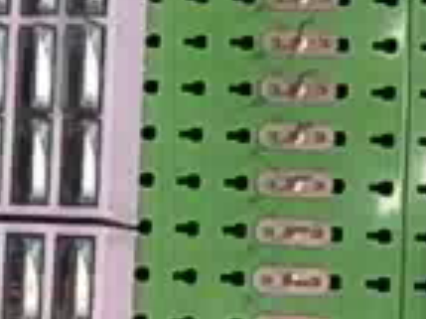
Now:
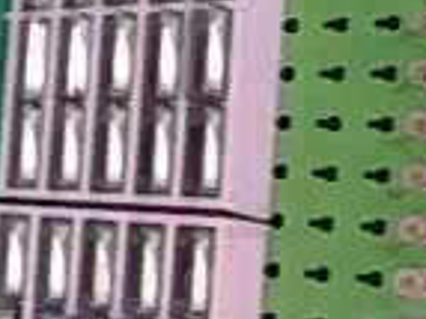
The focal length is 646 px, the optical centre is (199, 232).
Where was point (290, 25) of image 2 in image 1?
[152, 40]
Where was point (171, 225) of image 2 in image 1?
[50, 234]
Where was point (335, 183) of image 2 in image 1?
[198, 190]
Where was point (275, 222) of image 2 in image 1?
[143, 227]
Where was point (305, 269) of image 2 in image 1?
[173, 272]
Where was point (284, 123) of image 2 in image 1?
[149, 133]
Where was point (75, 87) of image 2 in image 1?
out of view
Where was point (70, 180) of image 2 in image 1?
out of view
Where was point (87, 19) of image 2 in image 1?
out of view
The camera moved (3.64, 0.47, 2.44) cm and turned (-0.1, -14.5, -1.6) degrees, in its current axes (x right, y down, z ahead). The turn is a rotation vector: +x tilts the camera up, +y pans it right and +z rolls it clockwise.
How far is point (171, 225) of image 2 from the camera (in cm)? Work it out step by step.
Same point in image 1: (50, 234)
Lens distortion: small
Corrected for the turn = (50, 234) rotated by (0.1, 14.5, 1.6) degrees = (216, 231)
Shift in x = 216 - 171 = 45 px
Pixels from centre = 216 - 199 = 17 px
Depth = (focal length * move right - pixels from centre * move ahead) / shift = (646 * 3.64 - 17 * 2.44) / 45 = (2351.44 - 41.48) / 45 = 2309.96 / 45 = 51.3 cm
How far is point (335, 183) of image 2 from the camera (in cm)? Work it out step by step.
Same point in image 1: (198, 190)
Lens distortion: small
Corrected for the turn = (198, 190) rotated by (0.1, 14.5, 1.6) degrees = (366, 190)
Shift in x = 366 - 335 = 31 px
Pixels from centre = 366 - 199 = 167 px
Depth = (focal length * move right - pixels from centre * move ahead) / shift = (646 * 3.64 - 167 * 2.44) / 31 = (2351.44 - 407.48) / 31 = 1943.96 / 31 = 62.7 cm
